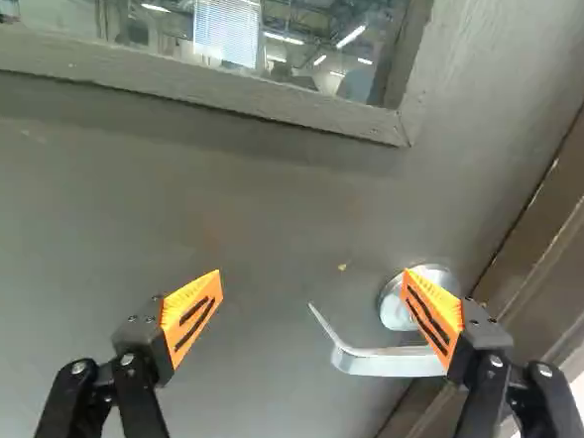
- camera-to-surface at column 177, row 347 distance: 13.2 centimeters
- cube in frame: no
- Euclidean the surface at column 281, row 194–the surface at column 62, row 272: 18.7 centimeters
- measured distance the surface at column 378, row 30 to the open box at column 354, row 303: not in this picture
- lever position in the image: column 388, row 360
